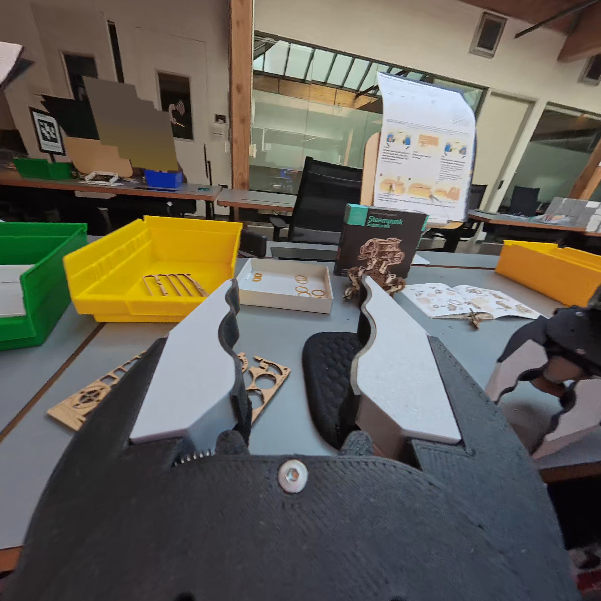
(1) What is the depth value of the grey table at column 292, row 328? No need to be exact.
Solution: ~417 mm
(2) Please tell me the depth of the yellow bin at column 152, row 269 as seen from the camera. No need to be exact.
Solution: ~549 mm
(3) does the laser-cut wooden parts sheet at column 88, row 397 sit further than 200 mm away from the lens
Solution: yes
